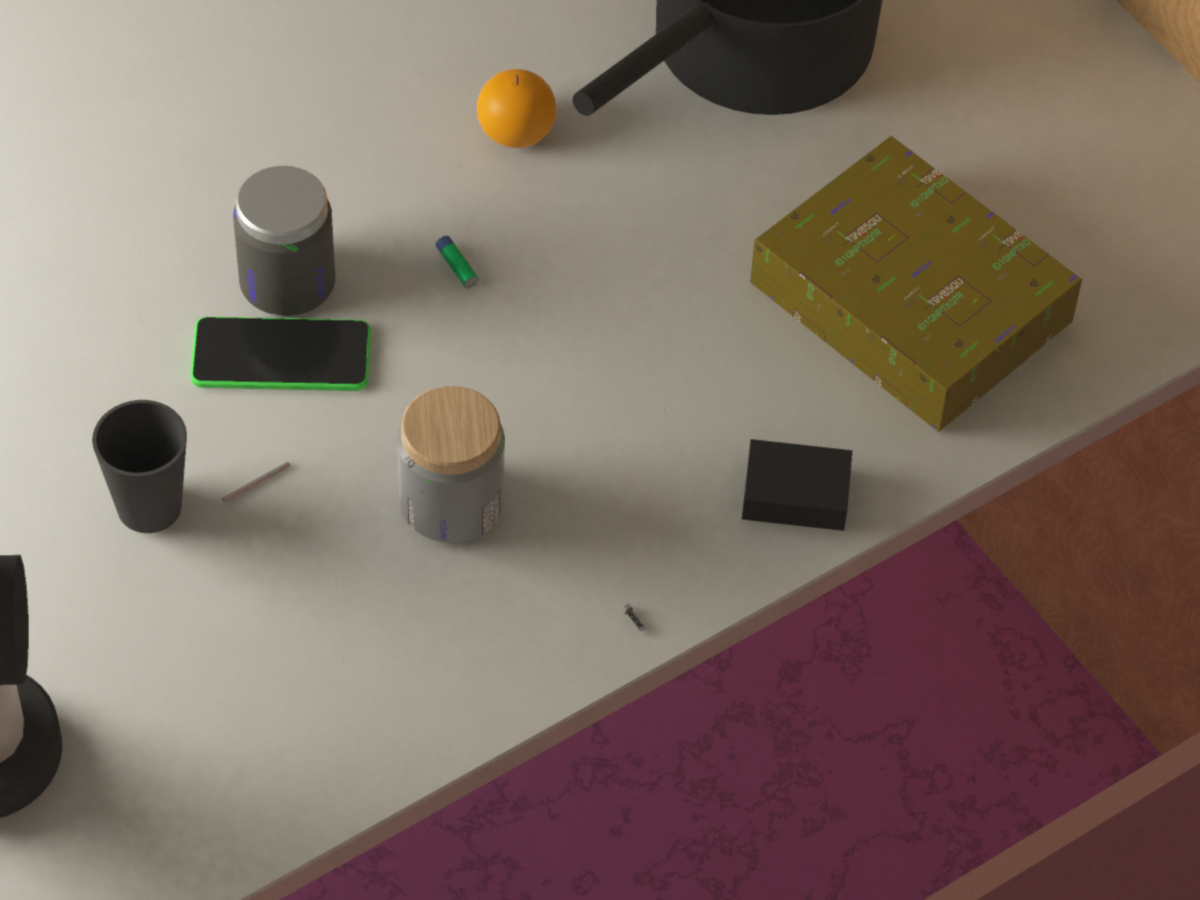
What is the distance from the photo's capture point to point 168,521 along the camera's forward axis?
2.614 meters

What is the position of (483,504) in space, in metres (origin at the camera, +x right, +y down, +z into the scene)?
(-0.090, 0.042, 2.587)

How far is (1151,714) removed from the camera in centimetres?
354.9

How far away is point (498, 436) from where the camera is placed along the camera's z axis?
255.3 centimetres

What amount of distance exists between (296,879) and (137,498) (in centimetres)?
32.8

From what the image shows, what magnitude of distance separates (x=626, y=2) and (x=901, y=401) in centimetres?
49.1

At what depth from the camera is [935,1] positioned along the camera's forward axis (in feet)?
9.764

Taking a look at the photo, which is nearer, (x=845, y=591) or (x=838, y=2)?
(x=838, y=2)

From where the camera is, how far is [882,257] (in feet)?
8.950

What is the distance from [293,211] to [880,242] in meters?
0.480

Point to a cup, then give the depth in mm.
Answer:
[143,462], 2626 mm

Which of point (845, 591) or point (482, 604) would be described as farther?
point (845, 591)

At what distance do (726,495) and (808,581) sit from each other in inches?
4.02

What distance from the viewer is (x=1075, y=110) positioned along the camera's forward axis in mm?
2905

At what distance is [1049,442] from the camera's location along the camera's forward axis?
8.841ft

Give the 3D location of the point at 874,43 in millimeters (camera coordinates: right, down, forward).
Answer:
(241, -356, 2928)

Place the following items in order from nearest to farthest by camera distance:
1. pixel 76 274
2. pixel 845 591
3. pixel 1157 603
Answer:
pixel 76 274 < pixel 1157 603 < pixel 845 591

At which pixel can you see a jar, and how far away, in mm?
(451, 464), 2536 mm

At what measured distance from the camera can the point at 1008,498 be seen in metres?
3.607
